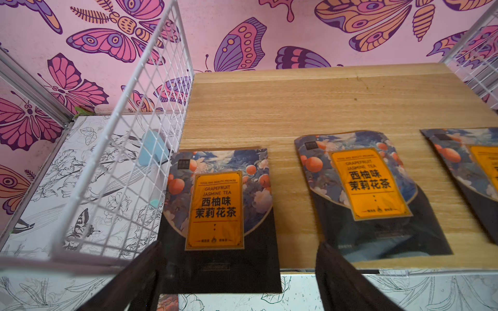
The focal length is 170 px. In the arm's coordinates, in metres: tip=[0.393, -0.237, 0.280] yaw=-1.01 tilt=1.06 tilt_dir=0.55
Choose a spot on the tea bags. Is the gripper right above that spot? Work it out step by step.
Tea bags: pixel (371, 188)
Going straight down, the gripper lands at: (240, 255)
Gap right in the image ≈ 0.095 m
Gap up in the image ≈ 0.039 m
Image right, in the arm's axes = (cos(yaw), sin(yaw)) = (cos(-1.01), sin(-1.01)) = (0.532, -0.847)
Image up, in the arm's axes = (-sin(yaw), cos(yaw)) = (0.847, 0.532)
Move = gap right * image right + gap up * image up = 0.095 * (0.532, -0.847) + 0.039 * (0.847, 0.532) = (0.084, -0.060) m
Goal = tip + move = (0.393, -0.237) + (0.084, -0.060) = (0.477, -0.297) m
Distance to move = sqrt(0.084^2 + (-0.060)^2) = 0.103 m
Lined up (within 0.02 m)? 0.103 >= 0.02, so no
